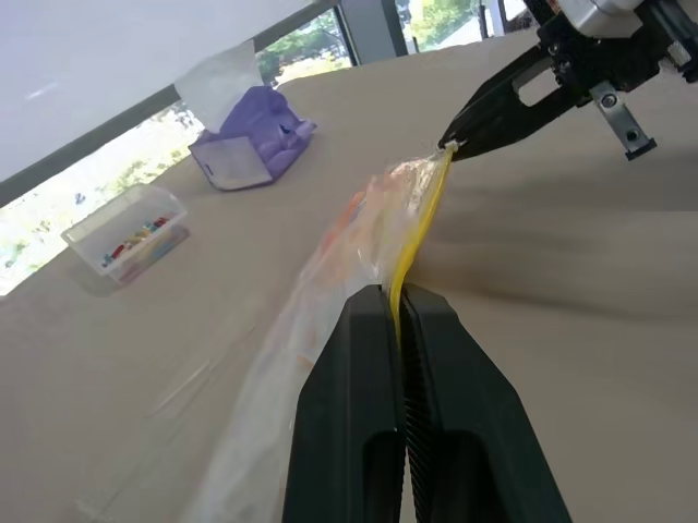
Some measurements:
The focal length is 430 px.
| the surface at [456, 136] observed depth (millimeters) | 250 |
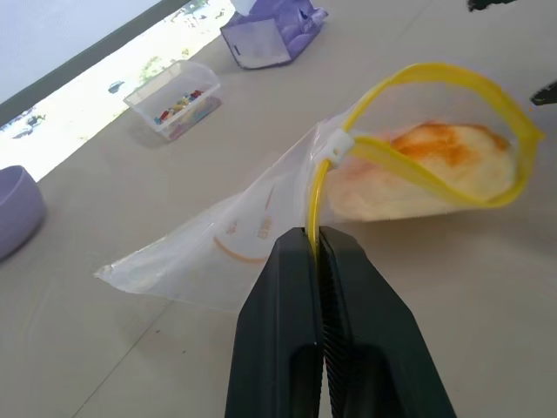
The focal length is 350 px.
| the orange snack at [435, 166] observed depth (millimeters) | 173 |
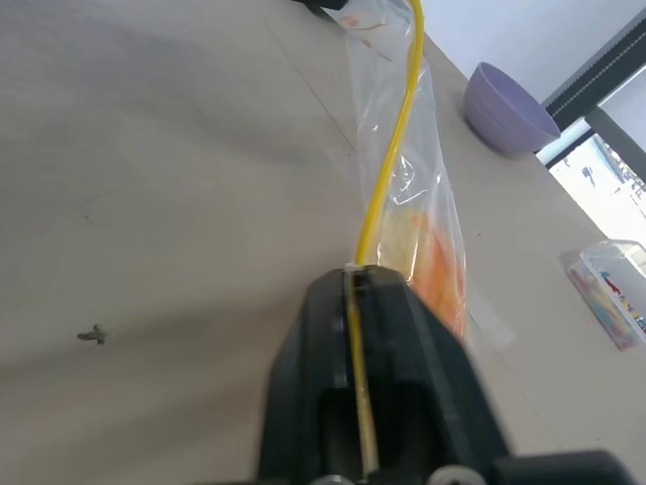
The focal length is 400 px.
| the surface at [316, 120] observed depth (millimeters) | 275 |
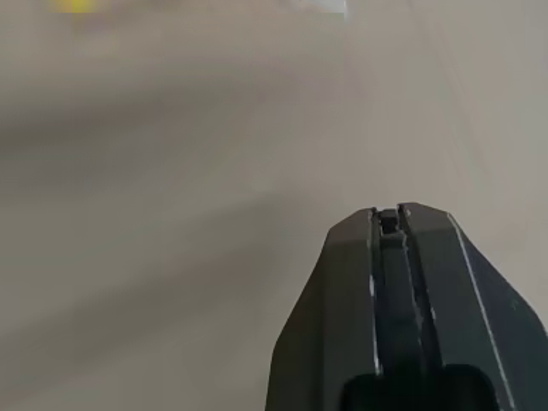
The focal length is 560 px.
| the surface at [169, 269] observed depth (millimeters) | 128 |
